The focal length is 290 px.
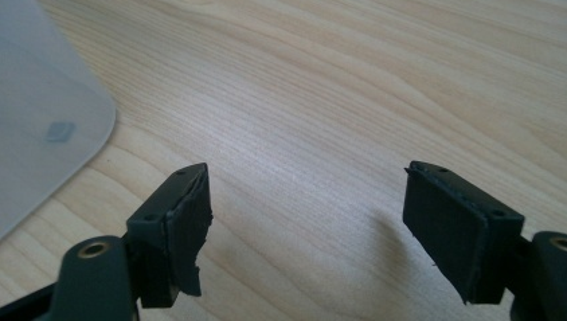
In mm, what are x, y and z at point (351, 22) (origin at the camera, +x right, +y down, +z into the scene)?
(41, -83, 173)

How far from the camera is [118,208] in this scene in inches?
4.69

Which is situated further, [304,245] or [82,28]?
[82,28]

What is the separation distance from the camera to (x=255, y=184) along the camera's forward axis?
12.2 centimetres

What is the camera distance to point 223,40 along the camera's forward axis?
170mm

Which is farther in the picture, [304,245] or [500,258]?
[304,245]

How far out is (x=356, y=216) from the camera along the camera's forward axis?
0.372ft

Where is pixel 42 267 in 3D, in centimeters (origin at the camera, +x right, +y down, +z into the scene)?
(-9.0, 4.0, 10.9)

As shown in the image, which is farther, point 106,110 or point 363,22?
point 363,22

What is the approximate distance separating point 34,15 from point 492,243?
0.881 feet

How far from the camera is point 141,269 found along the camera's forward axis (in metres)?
0.064

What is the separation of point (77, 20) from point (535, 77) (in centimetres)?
26.7

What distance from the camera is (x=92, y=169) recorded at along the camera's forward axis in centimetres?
12.8

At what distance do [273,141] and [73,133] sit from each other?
0.313 ft

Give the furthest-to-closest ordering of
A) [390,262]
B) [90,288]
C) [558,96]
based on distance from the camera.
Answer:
[558,96], [390,262], [90,288]

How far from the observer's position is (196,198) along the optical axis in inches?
3.18

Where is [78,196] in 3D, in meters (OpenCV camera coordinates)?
(-0.086, 0.015, 0.122)

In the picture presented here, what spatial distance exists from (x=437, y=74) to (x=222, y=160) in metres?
0.117

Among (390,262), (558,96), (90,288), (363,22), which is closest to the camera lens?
(90,288)

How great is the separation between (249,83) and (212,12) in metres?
0.068

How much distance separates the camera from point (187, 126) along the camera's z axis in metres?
0.139

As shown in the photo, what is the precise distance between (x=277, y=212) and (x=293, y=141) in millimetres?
34

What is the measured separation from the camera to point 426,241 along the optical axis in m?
0.086
